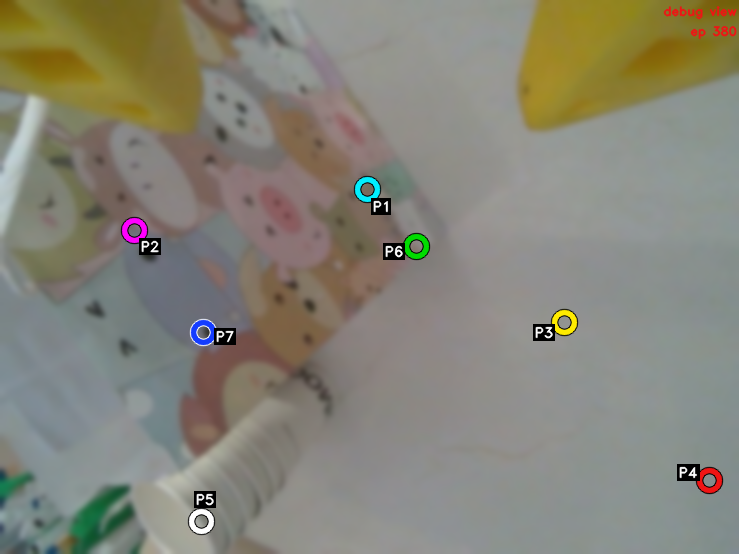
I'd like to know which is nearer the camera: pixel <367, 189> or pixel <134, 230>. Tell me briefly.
Should be pixel <134, 230>.
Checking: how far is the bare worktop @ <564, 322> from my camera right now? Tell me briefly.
337 mm.
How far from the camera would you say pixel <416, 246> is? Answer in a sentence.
That's 305 mm.
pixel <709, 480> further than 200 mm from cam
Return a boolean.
True
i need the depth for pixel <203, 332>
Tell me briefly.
Estimated at 162 mm.
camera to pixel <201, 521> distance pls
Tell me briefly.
Around 313 mm.
